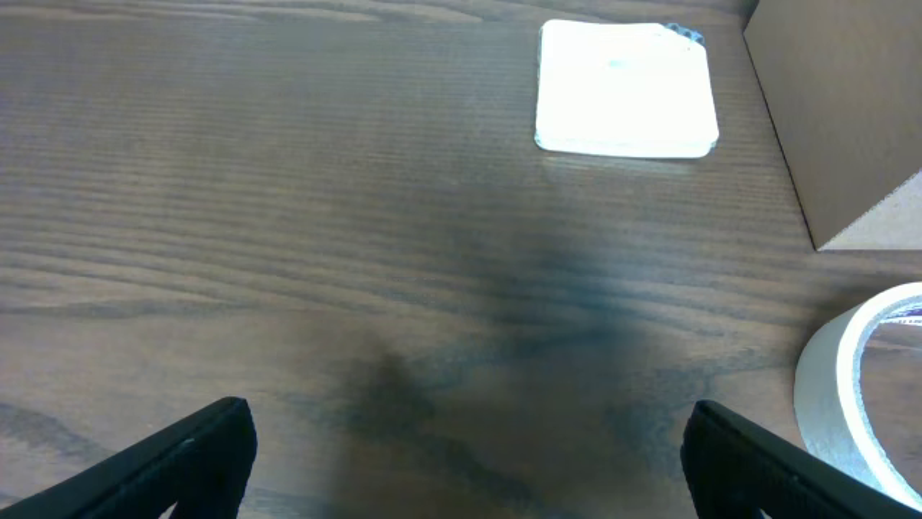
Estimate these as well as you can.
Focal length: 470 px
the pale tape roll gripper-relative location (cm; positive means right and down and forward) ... [11.5, 3.6, 3.6]
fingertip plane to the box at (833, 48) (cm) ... 13.0
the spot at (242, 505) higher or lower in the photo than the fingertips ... lower
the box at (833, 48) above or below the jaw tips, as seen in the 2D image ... above
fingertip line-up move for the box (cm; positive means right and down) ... [14.5, -6.7]
